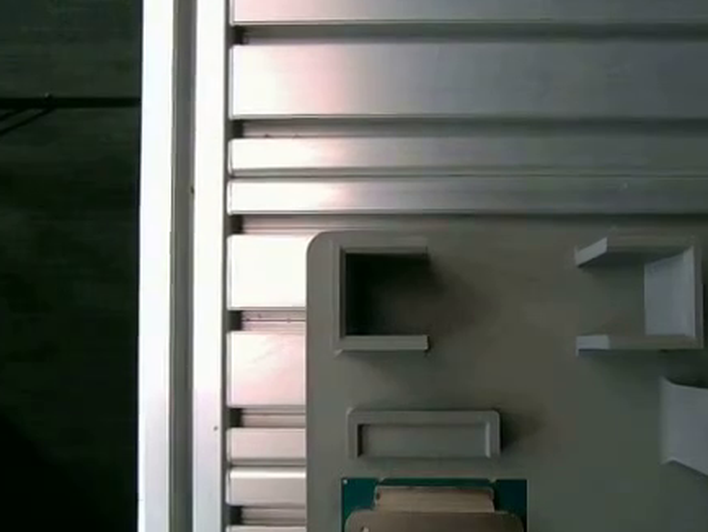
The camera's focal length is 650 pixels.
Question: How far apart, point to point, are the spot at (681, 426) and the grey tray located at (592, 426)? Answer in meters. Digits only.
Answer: 0.032

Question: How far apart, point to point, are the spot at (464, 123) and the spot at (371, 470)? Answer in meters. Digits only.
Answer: 0.146

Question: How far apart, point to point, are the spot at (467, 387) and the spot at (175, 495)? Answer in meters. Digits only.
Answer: 0.128

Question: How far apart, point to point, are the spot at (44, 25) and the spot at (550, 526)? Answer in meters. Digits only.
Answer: 1.271

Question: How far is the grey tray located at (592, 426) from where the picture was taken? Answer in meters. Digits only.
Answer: 0.246

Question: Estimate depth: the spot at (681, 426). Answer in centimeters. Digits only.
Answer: 23.2

